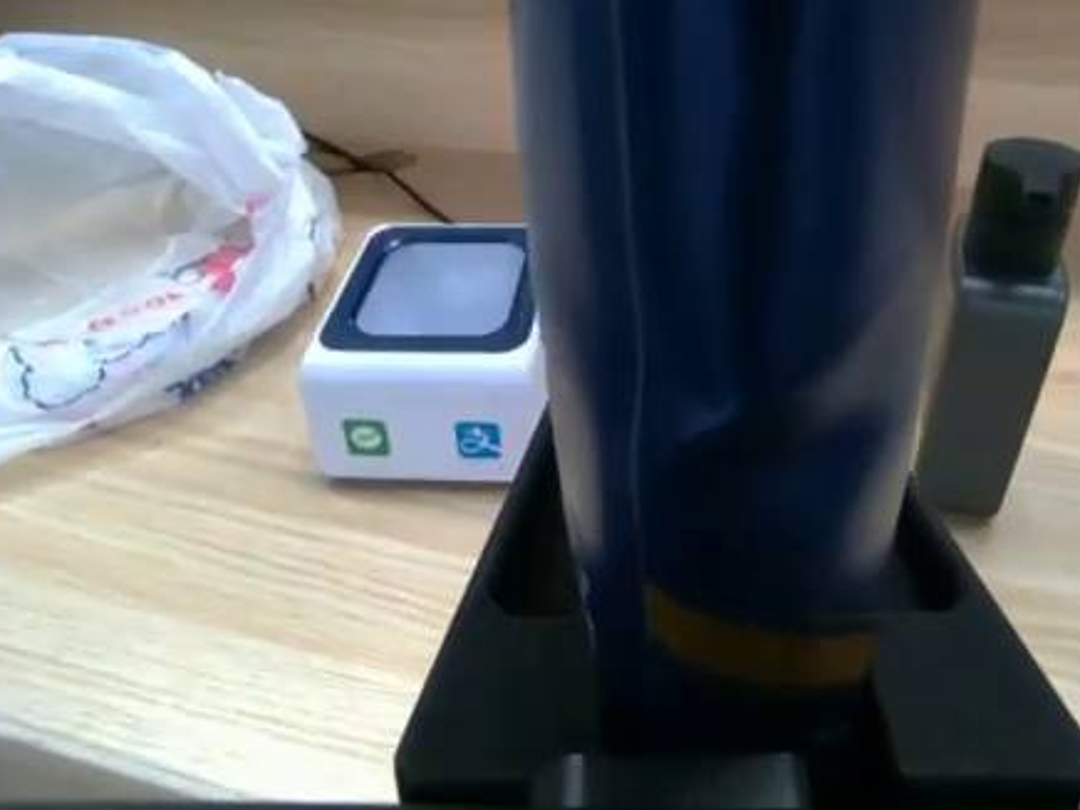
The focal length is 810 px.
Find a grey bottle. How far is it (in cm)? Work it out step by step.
Position in the image: (1006, 268)
Edges: (950, 318), (1058, 336)
Size in pixels = sqrt((1058 - 950)**2 + (336 - 318)**2) = 109 px
Real size ~ 3.4 cm
Depth = focal length * real size / size in pixels = 810 * 3.4 / 109 = 25.3 cm
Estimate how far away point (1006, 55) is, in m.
0.517
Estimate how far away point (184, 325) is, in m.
0.383
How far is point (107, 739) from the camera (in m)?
0.265
